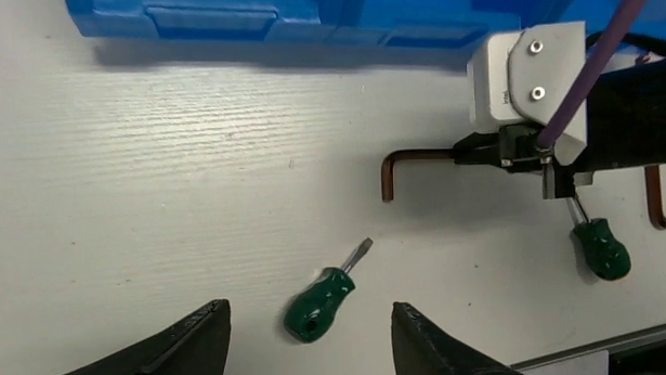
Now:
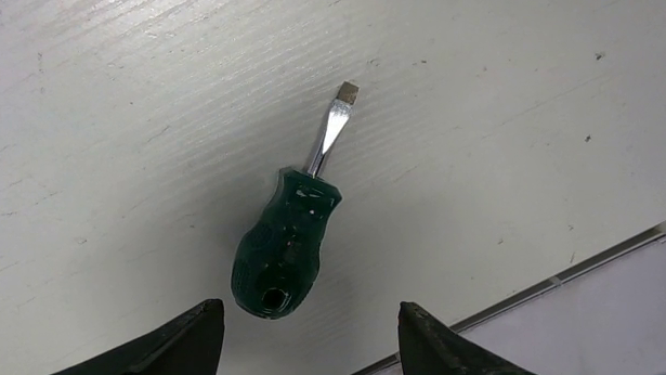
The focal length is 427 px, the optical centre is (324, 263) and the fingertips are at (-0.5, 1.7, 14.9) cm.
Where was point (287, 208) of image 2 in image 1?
[333, 281]
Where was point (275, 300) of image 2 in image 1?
[311, 327]
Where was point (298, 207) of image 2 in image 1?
[337, 283]
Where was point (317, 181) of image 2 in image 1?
[346, 275]
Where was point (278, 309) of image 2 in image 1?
[311, 333]
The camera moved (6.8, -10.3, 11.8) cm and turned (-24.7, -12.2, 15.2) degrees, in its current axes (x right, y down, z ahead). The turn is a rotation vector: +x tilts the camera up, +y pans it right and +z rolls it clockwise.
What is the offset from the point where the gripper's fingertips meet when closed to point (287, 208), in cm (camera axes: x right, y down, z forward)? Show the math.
In image 1: (333, 281)
Lens distortion: small
With the camera's turn undone = (333, 281) rotated by (24.7, 12.2, -15.2) degrees = (409, 71)
Shift in y = 71 - 208 = -137 px
Pixels from centre = 71 - 263 = -192 px
Depth = (focal length · move down - pixels from centre · move ahead) / shift = (427 · (-10.3) - (-192) · 11.8) / (-137) = (-4398.1 - (-2265.6)) / (-137) = -2132.5 / (-137) = 15.6 cm
Right of the camera = (x - centre x) · depth / focal length = (287 - 324) · 15.6 / 427 = -1.4 cm
Down from the camera = (y - centre y) · depth / focal length = (208 - 263) · 15.6 / 427 = -2.0 cm
From the fingertips = (right, down, depth) - fingertips = (-1.4, -2.0, 15.6) - (-0.5, 1.7, 14.9) = (-0.9, -3.7, 0.7) cm
Between the fingers? no
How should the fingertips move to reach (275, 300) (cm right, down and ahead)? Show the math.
In image 1: (311, 327)
Lens distortion: small
With the camera's turn undone = (311, 327) rotated by (24.7, 12.2, -15.2) degrees = (397, 129)
Shift in y = 129 - 300 = -171 px
Pixels from centre = 129 - 263 = -134 px
Depth = (focal length · move down - pixels from centre · move ahead) / shift = (427 · (-10.3) - (-134) · 11.8) / (-171) = (-4398.1 - (-1581.2)) / (-171) = -2816.9 / (-171) = 16.5 cm
Right of the camera = (x - centre x) · depth / focal length = (275 - 324) · 16.5 / 427 = -1.9 cm
Down from the camera = (y - centre y) · depth / focal length = (300 - 263) · 16.5 / 427 = 1.4 cm
From the fingertips = (right, down, depth) - fingertips = (-1.9, 1.4, 16.5) - (-0.5, 1.7, 14.9) = (-1.4, -0.3, 1.6) cm
Between the fingers? maybe
